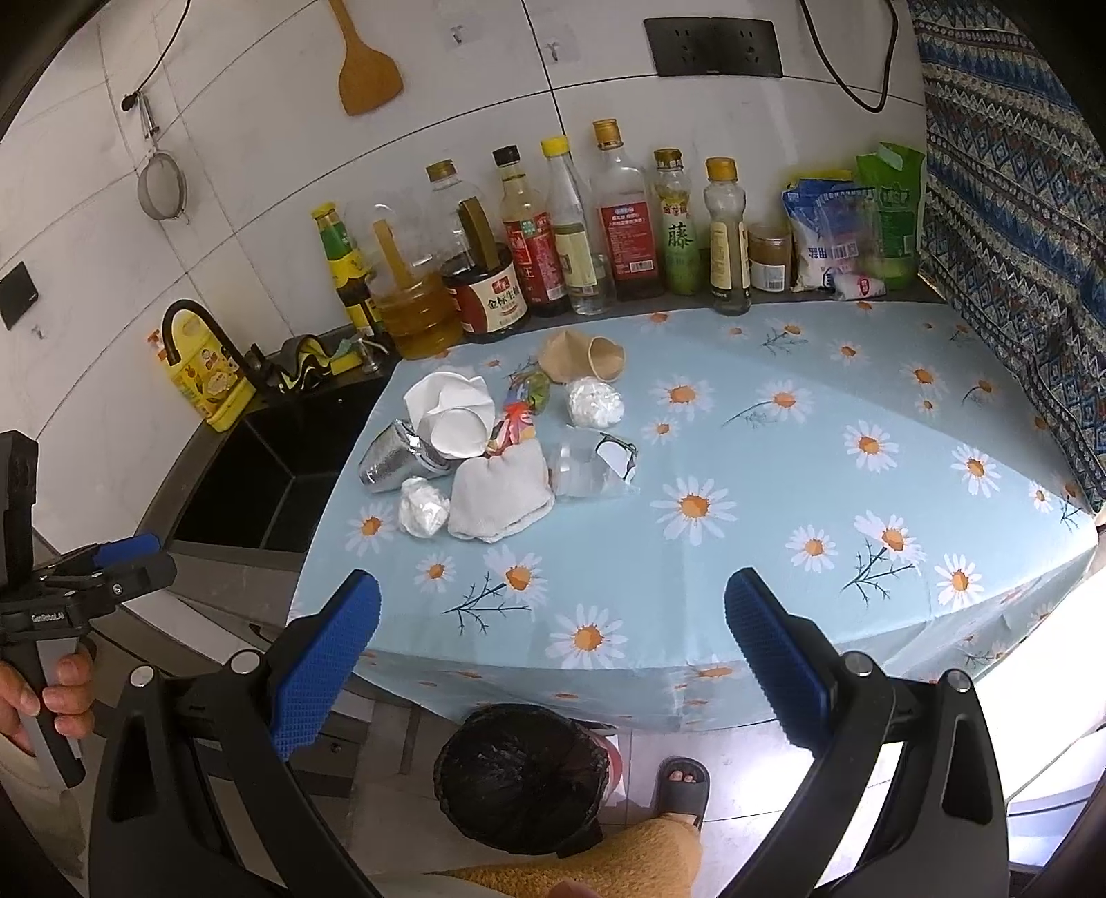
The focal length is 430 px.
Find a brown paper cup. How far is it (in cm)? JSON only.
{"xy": [583, 355], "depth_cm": 40.9}
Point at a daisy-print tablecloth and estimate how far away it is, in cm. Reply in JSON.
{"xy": [794, 485], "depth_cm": 30.8}
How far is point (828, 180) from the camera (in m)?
0.387
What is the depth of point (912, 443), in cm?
29.2
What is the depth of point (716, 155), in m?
0.422
